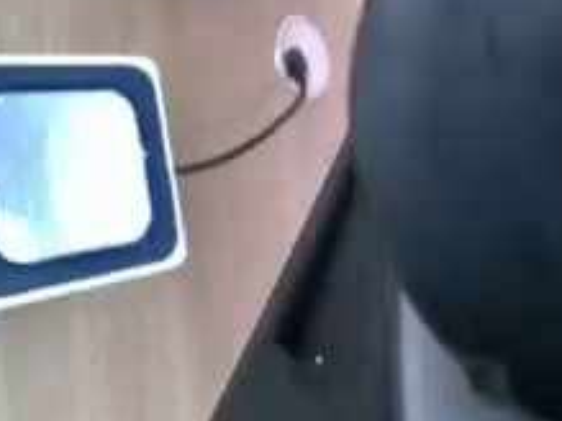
| camera-nearest of point [111, 170] and point [178, 324] | Point [111, 170] |
| point [42, 406] distance from point [144, 160] | 12.0 centimetres |
| point-to-point distance point [34, 178]–point [178, 324] | 15.1 centimetres |
